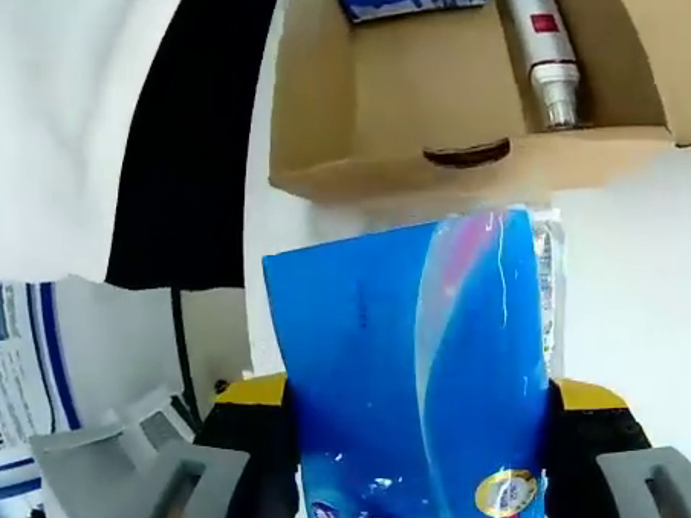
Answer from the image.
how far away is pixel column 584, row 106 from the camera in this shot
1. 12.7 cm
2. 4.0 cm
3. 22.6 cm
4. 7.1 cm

1

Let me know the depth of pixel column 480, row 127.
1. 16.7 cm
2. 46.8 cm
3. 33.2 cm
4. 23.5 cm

1

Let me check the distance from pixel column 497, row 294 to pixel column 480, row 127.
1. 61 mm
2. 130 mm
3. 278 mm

2

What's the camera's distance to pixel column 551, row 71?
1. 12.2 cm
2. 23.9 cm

1

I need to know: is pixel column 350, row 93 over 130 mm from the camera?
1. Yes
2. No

1

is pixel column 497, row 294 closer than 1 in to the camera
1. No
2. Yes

1

